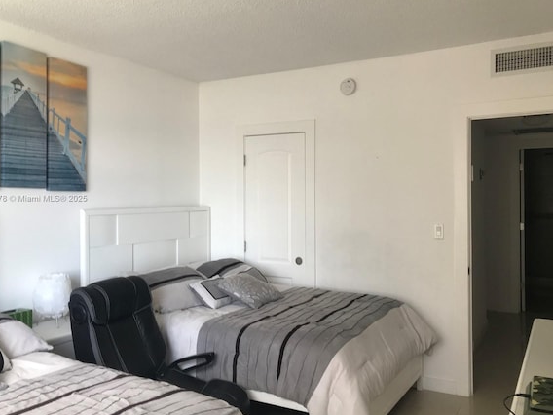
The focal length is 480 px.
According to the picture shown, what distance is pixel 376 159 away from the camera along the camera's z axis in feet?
13.0

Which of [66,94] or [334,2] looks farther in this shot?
[66,94]

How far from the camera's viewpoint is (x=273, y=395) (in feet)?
9.35

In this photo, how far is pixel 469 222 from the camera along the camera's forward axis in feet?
11.9

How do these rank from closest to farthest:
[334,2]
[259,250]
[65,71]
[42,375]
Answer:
[42,375] < [334,2] < [65,71] < [259,250]

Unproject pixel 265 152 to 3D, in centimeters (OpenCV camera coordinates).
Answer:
(-11, -52, 448)

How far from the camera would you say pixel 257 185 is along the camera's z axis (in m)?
4.55

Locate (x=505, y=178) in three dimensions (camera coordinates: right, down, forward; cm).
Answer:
(305, -38, 634)

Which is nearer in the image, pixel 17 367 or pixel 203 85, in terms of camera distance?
pixel 17 367

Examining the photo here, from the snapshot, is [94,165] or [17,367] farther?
[94,165]

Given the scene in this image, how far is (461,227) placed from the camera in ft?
11.9

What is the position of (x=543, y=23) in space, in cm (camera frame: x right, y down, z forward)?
(175, -121, 311)

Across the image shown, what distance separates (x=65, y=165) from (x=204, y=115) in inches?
67.0

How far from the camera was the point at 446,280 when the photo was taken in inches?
146

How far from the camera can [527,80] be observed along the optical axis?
11.1ft

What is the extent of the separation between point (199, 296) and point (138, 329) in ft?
2.39

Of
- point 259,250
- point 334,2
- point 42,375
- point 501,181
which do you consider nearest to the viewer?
point 42,375

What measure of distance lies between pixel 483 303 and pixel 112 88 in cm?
467

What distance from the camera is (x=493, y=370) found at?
13.8ft

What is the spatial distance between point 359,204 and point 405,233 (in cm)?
45

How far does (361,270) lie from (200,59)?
7.31 ft

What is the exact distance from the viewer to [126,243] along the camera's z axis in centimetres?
382

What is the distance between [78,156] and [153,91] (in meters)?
1.04
